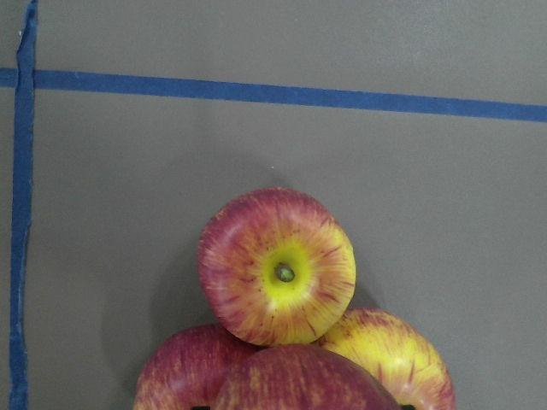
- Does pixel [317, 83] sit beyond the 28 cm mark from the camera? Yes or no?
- No
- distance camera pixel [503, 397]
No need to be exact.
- 22 cm
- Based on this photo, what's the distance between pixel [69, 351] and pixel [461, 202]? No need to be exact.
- 22 cm
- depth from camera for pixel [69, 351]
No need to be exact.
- 20 cm
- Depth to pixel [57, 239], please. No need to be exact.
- 20 cm
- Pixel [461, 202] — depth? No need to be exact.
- 22 cm
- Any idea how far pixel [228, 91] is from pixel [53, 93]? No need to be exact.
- 9 cm
